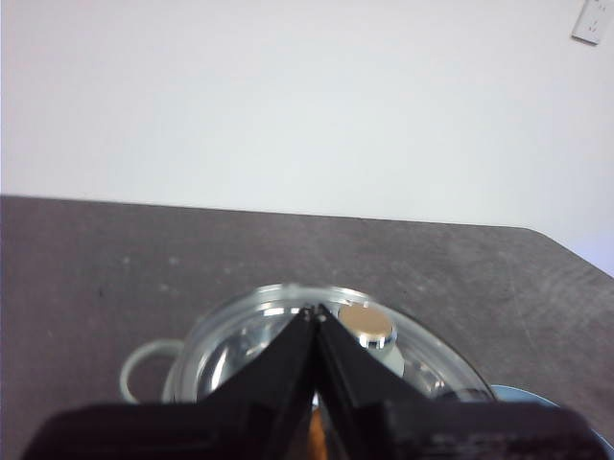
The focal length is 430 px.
Question: Q: how far are the fingertips from the knob seen at (366, 326)? Use centimeters. Answer in JSON.
Answer: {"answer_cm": 16.6}

Question: Work out how far the gripper fingertips are from the lid seen at (239, 341). Use centimeters. Answer in JSON.
Answer: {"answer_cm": 24.7}

